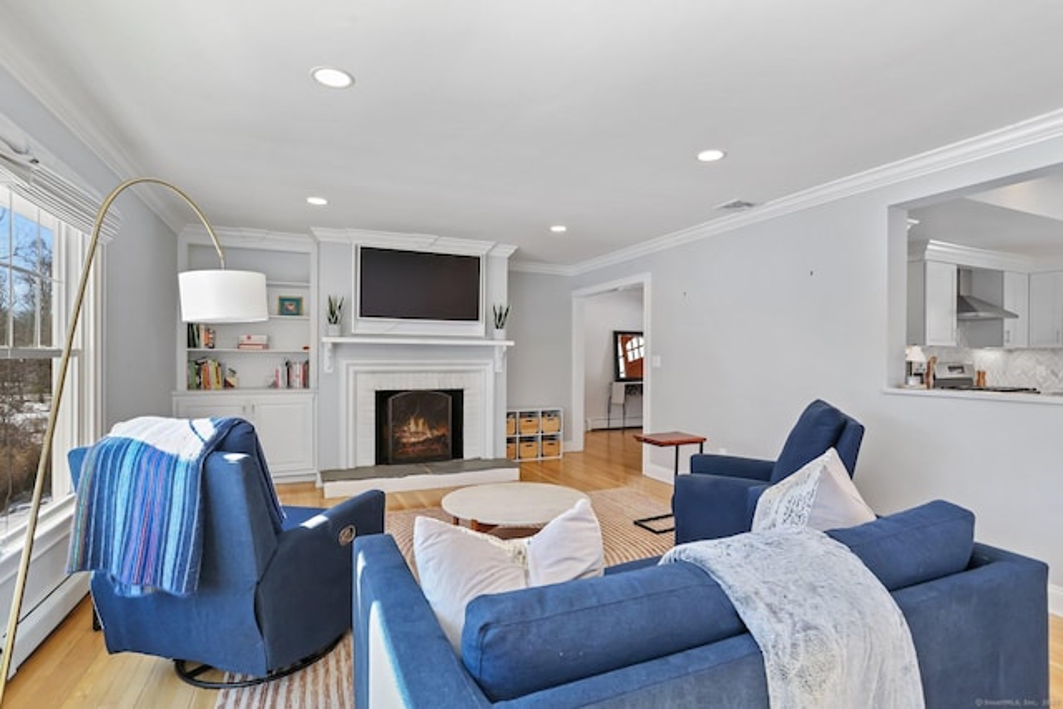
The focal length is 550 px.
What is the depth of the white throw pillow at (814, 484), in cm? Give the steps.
Edge pixels: (753, 516), (876, 516)
Actual span ≈ 36.6 cm
Apparent span = 876 - 753 = 123 px
Distance = focal length × actual span / apparent span = 550 × 36.6 / 123 = 163.7 cm
